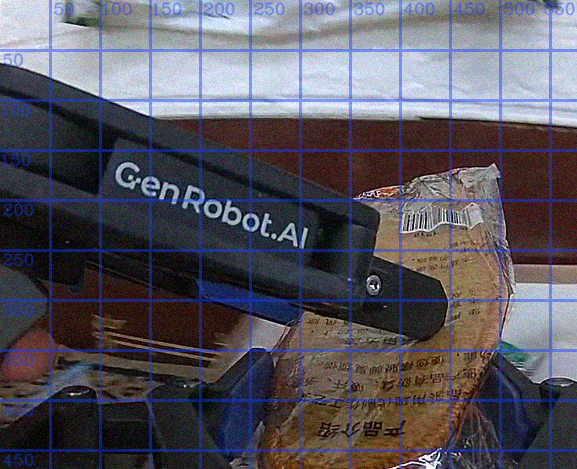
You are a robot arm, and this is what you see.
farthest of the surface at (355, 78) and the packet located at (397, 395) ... the surface at (355, 78)
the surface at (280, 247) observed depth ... 3 inches
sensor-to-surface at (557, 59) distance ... 14 inches
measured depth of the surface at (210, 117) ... 17 inches
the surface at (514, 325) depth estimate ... 15 inches
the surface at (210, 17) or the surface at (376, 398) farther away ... the surface at (210, 17)
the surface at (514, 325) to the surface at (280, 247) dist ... 14 inches
